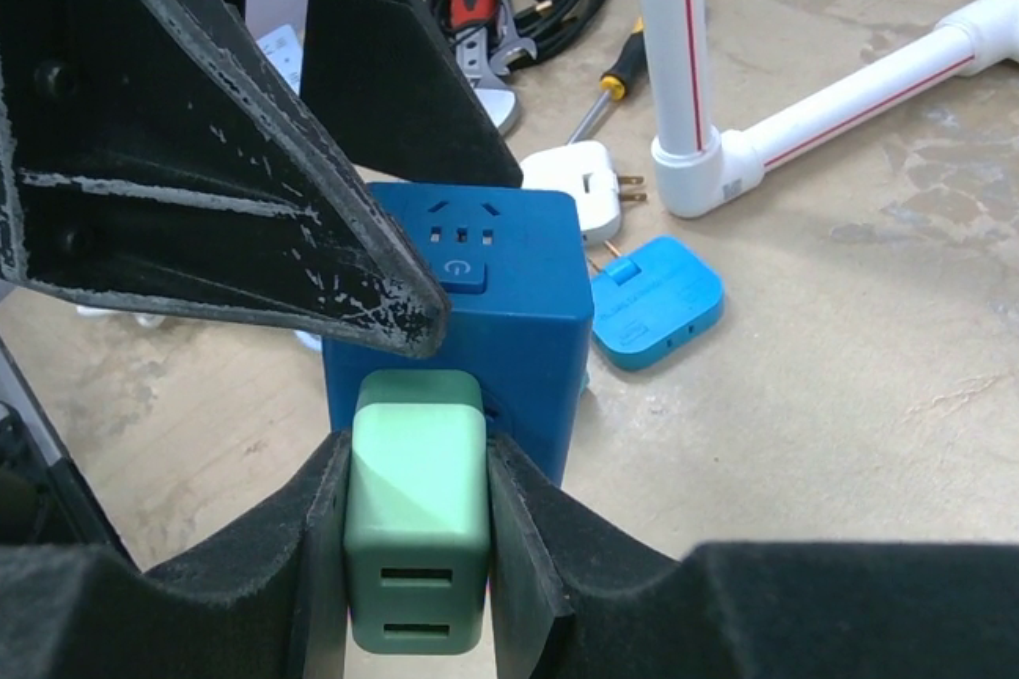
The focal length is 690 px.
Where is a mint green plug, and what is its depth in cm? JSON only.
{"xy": [419, 505], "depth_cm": 11.6}
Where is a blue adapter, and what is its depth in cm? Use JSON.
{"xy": [497, 238], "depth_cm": 16.2}
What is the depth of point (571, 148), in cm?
40.5
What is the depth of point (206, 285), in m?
0.136
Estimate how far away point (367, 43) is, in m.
0.200
